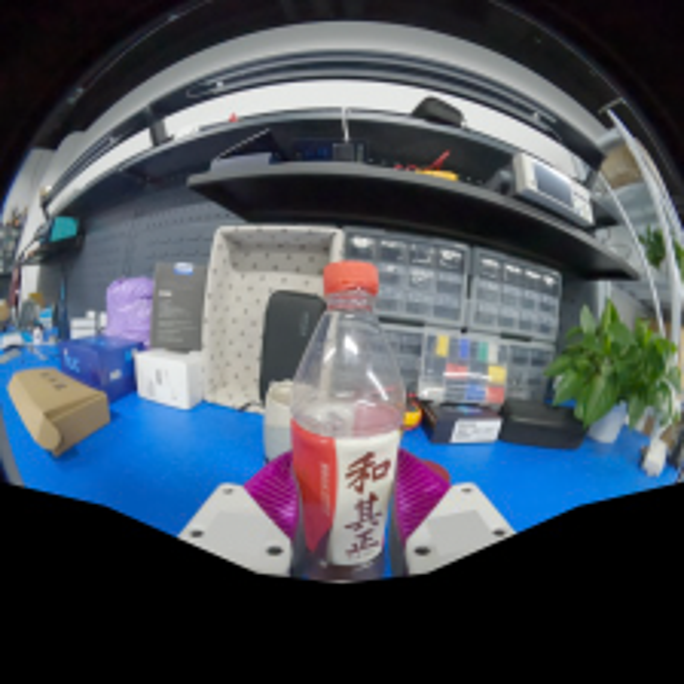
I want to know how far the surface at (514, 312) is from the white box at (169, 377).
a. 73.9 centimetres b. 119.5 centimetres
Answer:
a
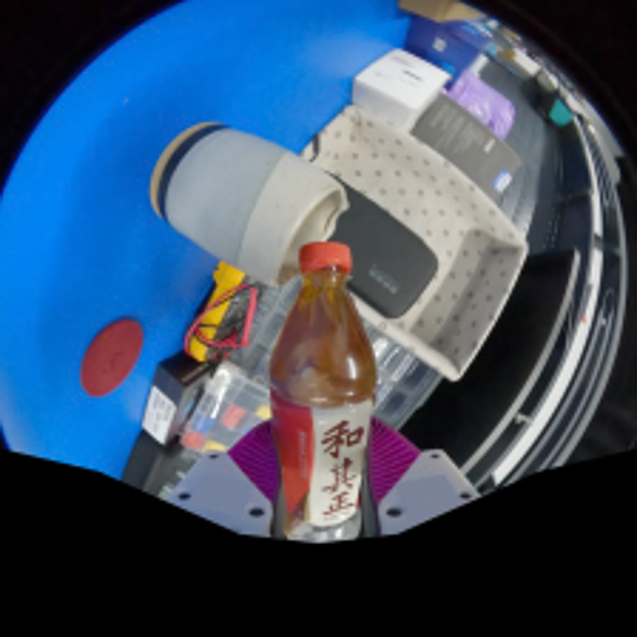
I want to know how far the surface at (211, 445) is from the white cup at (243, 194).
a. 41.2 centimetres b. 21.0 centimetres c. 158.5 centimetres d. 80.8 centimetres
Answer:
a
